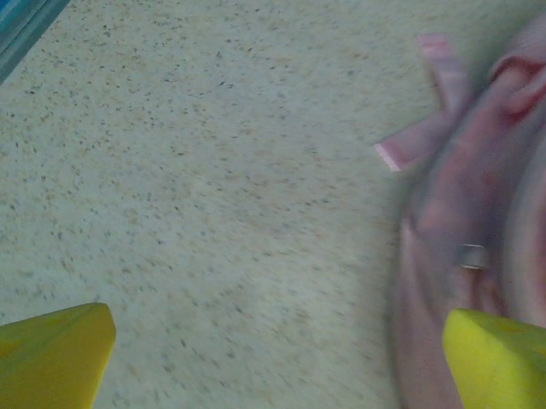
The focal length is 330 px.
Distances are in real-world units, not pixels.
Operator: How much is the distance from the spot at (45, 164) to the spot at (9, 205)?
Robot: About 3.3 centimeters
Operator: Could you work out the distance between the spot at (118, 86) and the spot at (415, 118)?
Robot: About 22.4 centimeters
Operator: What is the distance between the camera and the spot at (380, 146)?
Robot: About 24.6 centimeters
